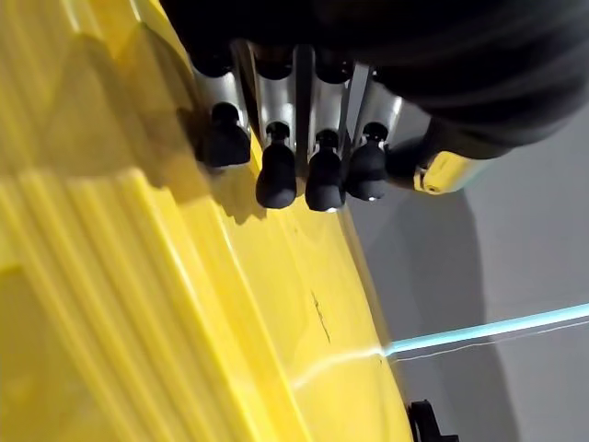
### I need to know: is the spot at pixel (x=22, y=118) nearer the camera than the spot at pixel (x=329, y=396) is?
Yes

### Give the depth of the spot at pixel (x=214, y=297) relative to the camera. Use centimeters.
The depth of the spot at pixel (x=214, y=297) is 8.0 centimetres.

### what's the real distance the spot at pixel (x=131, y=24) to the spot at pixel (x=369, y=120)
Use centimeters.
The distance of the spot at pixel (x=131, y=24) from the spot at pixel (x=369, y=120) is about 6.9 centimetres.

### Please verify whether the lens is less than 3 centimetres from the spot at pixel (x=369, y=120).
No

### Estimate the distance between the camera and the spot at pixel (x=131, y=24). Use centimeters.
The depth of the spot at pixel (x=131, y=24) is 7.6 centimetres.

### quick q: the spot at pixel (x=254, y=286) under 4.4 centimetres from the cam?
No

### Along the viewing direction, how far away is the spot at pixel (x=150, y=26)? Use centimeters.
The depth of the spot at pixel (x=150, y=26) is 8.2 centimetres.

